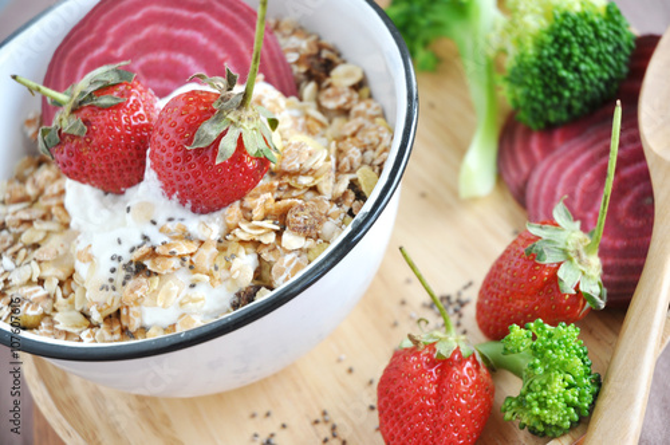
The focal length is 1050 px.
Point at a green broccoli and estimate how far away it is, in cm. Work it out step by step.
Pixel: (546, 377)
Opposite edges: (515, 325), (571, 426)
Apparent size = √((571 − 515)² + (426 − 325)²) = 115 px
Real size ≈ 2.8 cm
Distance from the camera = focal length × real size ÷ apparent size = 1050 × 2.8 ÷ 115 = 25.6 cm
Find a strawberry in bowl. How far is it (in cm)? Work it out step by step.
Pixel: (99, 128)
Opposite edges: (89, 73), (114, 192)
Apparent size = √((114 − 89)² + (192 − 73)²) = 122 px
Real size ≈ 3.0 cm
Distance from the camera = focal length × real size ÷ apparent size = 1050 × 3.0 ÷ 122 = 25.8 cm
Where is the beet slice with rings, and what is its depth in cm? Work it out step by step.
Pixel: (586, 199)
Opposite edges: (579, 137), (631, 296)
Apparent size = √((631 − 579)² + (296 − 137)²) = 167 px
Real size ≈ 4.8 cm
Distance from the camera = focal length × real size ÷ apparent size = 1050 × 4.8 ÷ 167 = 30.2 cm
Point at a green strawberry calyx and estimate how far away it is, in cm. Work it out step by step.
Pixel: (576, 240)
Opposite edges: (566, 291), (617, 101)
Apparent size = √((617 − 566)² + (291 − 101)²) = 197 px
Real size ≈ 4.9 cm
Distance from the camera = focal length × real size ÷ apparent size = 1050 × 4.9 ÷ 197 = 26.1 cm
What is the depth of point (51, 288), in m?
0.263
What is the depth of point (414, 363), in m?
0.255
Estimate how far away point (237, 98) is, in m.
0.237
